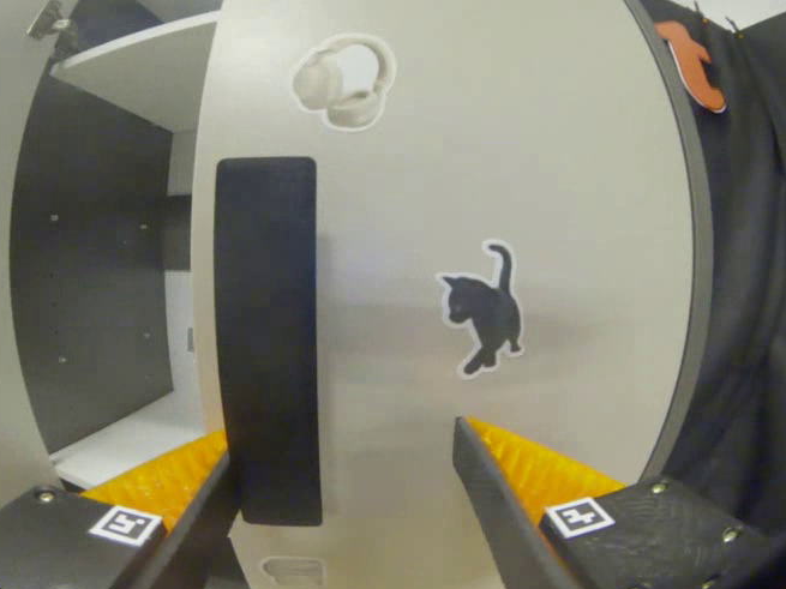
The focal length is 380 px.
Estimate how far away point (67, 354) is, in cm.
28.9
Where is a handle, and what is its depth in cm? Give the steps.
Position in the image: (265, 343)
Edges: (216, 343), (316, 341)
Span in the image = sqrt((316 - 216)^2 + (343 - 341)^2) = 100 px
True span ≈ 3.2 cm
Distance from the camera = focal length * true span / span in the image = 380 * 3.2 / 100 = 12.2 cm
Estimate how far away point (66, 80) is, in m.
0.248
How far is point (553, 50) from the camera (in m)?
0.136
